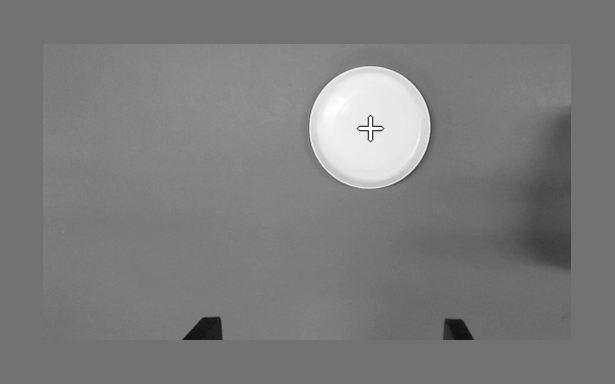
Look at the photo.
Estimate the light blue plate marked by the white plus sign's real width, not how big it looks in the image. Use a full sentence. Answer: The width of the light blue plate marked by the white plus sign is 18.7 centimeters.
